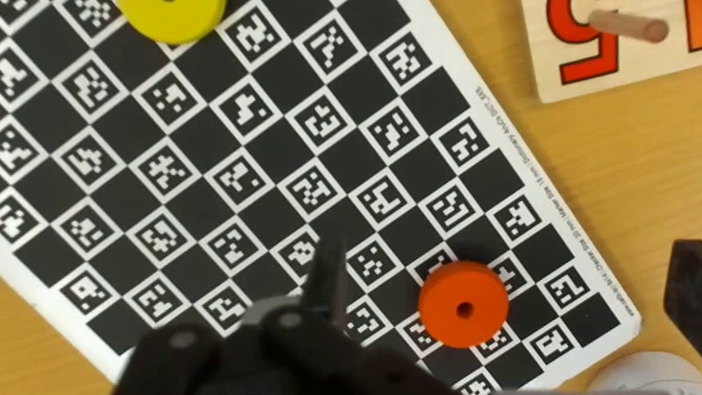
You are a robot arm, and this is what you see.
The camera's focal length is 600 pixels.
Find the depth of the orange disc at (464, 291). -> 9.5 inches
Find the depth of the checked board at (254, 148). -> 9.2 inches
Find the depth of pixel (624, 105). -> 9.1 inches
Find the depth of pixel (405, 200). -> 9.4 inches
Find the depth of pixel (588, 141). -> 9.3 inches
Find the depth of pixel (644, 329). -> 10.5 inches
